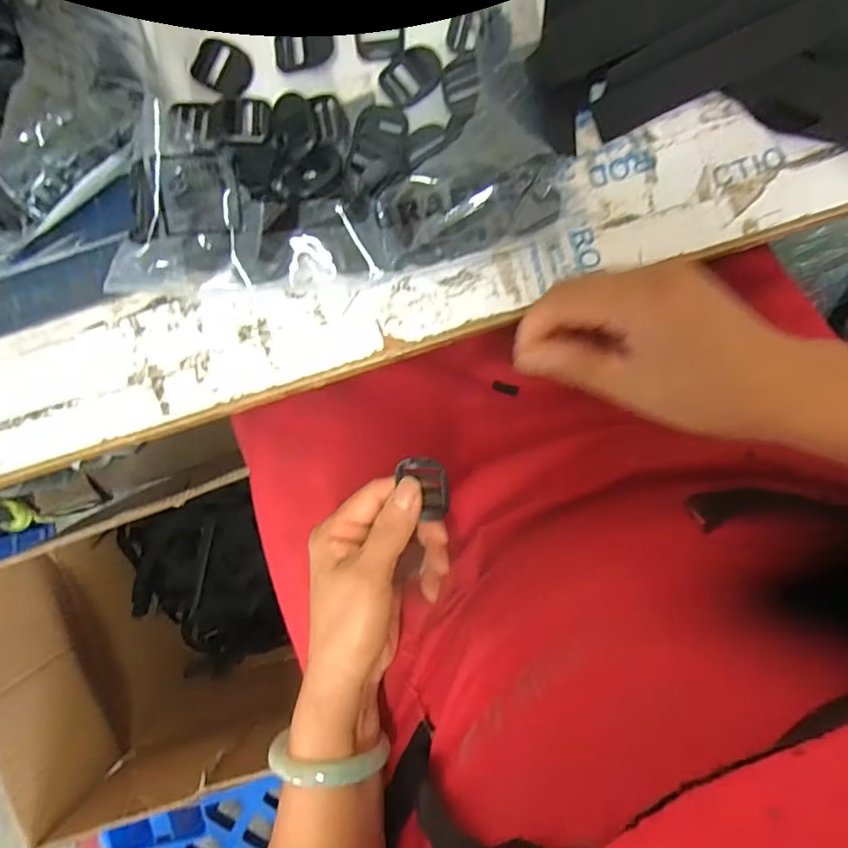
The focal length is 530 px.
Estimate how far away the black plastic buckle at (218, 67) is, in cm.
34.6
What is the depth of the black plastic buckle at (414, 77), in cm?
33.7
